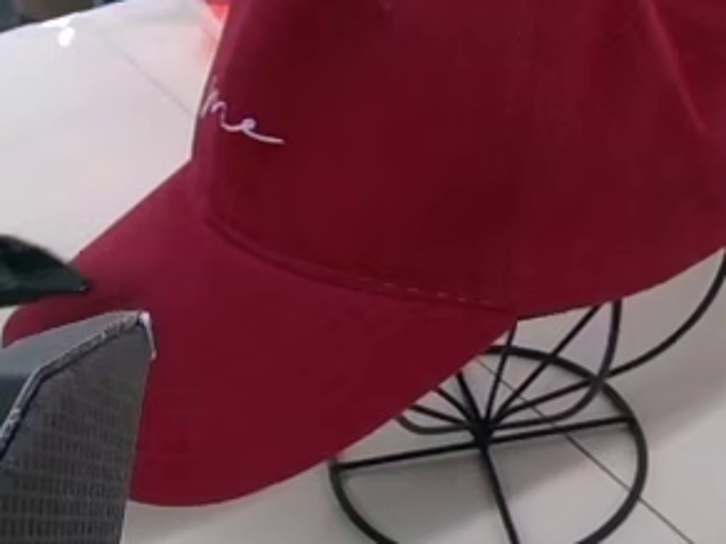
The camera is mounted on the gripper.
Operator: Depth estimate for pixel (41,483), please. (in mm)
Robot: 73 mm
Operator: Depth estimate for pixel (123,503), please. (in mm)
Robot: 93 mm
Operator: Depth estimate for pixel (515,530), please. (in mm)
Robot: 368 mm
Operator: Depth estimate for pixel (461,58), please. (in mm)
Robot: 266 mm
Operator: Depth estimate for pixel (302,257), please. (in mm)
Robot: 278 mm
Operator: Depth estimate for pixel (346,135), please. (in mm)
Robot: 272 mm
